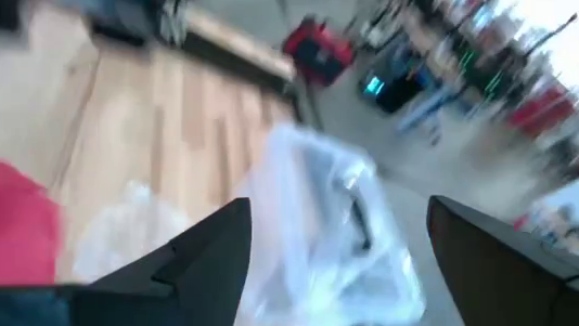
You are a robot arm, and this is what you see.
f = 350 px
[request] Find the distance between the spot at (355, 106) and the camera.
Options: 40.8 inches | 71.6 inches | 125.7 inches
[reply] 125.7 inches
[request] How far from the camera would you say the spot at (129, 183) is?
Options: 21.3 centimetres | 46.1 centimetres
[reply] 46.1 centimetres
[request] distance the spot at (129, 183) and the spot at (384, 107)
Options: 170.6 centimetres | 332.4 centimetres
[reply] 332.4 centimetres
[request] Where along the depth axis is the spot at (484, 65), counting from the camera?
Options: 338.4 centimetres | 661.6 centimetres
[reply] 338.4 centimetres
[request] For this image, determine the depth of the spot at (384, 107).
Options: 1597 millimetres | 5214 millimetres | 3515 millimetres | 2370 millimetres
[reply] 3515 millimetres
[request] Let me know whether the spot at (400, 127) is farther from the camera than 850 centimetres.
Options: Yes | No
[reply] No
